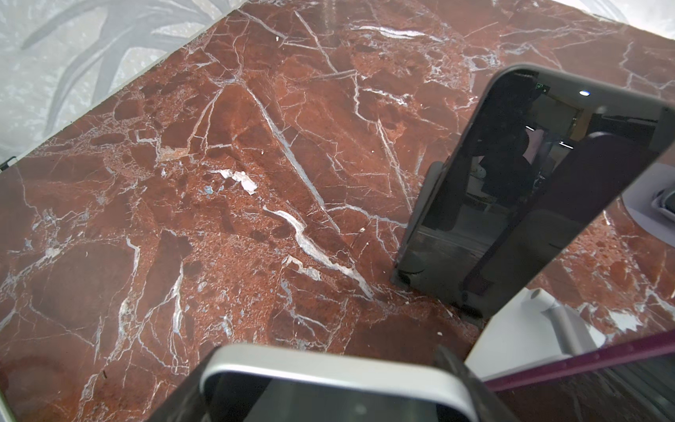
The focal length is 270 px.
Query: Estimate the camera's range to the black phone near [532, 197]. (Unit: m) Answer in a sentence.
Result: Seen from the camera, the black phone near [532, 197] lies at a depth of 0.139m.
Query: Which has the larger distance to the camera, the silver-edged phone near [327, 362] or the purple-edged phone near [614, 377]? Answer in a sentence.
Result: Out of the silver-edged phone near [327, 362] and the purple-edged phone near [614, 377], the one further from the camera is the purple-edged phone.
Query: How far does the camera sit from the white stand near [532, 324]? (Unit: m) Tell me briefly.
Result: The scene depth at the white stand near [532, 324] is 0.210m.
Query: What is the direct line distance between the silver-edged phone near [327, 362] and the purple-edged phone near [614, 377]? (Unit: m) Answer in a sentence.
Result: The silver-edged phone near [327, 362] and the purple-edged phone near [614, 377] sit about 0.106m from each other.
